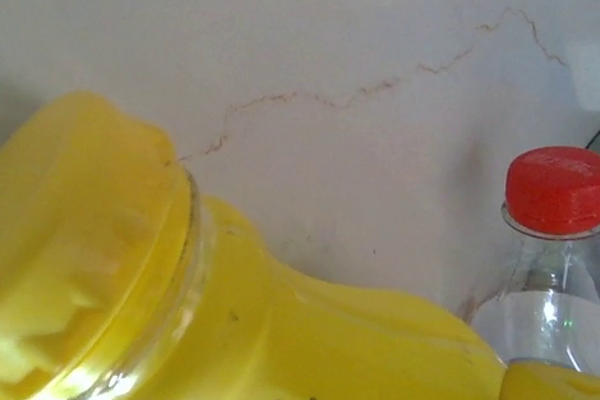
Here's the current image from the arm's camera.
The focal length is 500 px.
If the robot visits the yellow bottle at (292, 386) first and then the red-capped bottle at (554, 306), which way does it travel between them, right or left?

Right

A robot computes the horizontal offset from the yellow bottle at (292, 386) to the red-capped bottle at (554, 306) in image pixels, with x increasing rightward. Is that offset positive or negative?

Positive

If both were identical tools, which would look smaller to this wrist camera, the yellow bottle at (292, 386) or the red-capped bottle at (554, 306)?

The red-capped bottle

Moving straight at a fixed speed, which of the yellow bottle at (292, 386) or the red-capped bottle at (554, 306) would take the camera fewer seconds to touch?

The yellow bottle

